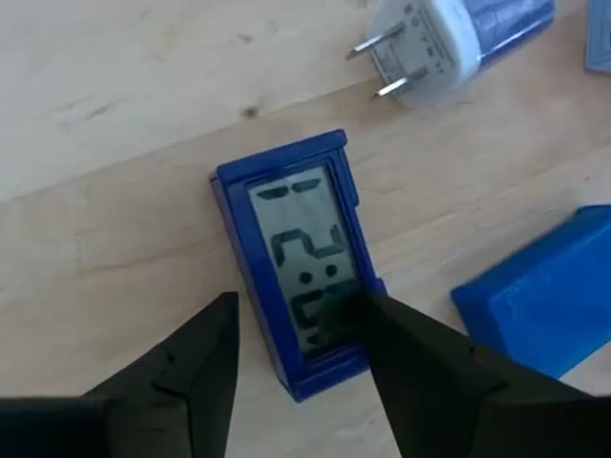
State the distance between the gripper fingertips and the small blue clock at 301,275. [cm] about 1.5cm
